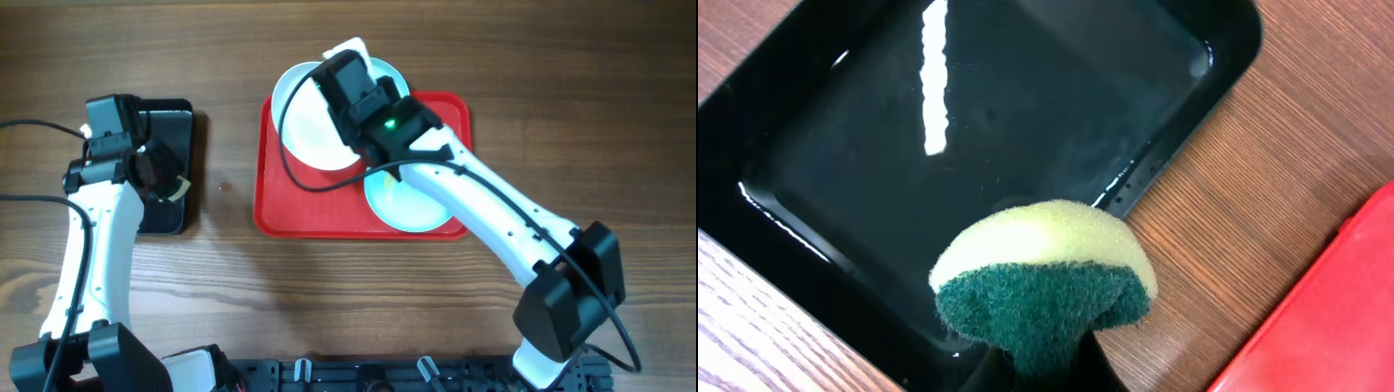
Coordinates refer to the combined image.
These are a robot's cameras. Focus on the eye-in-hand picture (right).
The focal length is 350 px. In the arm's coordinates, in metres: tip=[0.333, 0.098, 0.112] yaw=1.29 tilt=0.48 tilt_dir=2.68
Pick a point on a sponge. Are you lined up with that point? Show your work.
Sponge: pixel (1041, 272)
Where the gripper would land: (1026, 255)
Error right in the image ~ -0.003 m
Error up in the image ~ 0.021 m (measured parallel to the ground, though from here the point appears below the landing spot)
Image right, in the arm's axes = (cos(yaw), sin(yaw)) = (cos(1.29), sin(1.29)) = (0.277, 0.961)
Image up, in the arm's axes = (-sin(yaw), cos(yaw)) = (-0.961, 0.277)
Move = error right * image right + error up * image up = -0.003 * (0.277, 0.961) + 0.021 * (-0.961, 0.277) = (-0.021, 0.003) m
Goal = tip + move = (0.333, 0.098) + (-0.021, 0.003) = (0.312, 0.101) m
Distance to move = sqrt((-0.021)**2 + 0.003**2) = 0.021 m
Lined up (within 0.02 m)? 0.021 >= 0.02, so no
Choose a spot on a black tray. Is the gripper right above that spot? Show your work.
Black tray: pixel (1025, 98)
Where the gripper would land: (1026, 255)
Error right in the image ~ -0.001 m
Error up in the image ~ 0.096 m
Image right, in the arm's axes = (cos(yaw), sin(yaw)) = (cos(1.29), sin(1.29)) = (0.277, 0.961)
Image up, in the arm's axes = (-sin(yaw), cos(yaw)) = (-0.961, 0.277)
Move = error right * image right + error up * image up = -0.001 * (0.277, 0.961) + 0.096 * (-0.961, 0.277) = (-0.093, 0.026) m
Goal = tip + move = (0.333, 0.098) + (-0.093, 0.026) = (0.240, 0.124) m
Distance to move = sqrt((-0.093)**2 + 0.026**2) = 0.097 m
Lined up (within 0.02 m)? 0.097 >= 0.02, so no
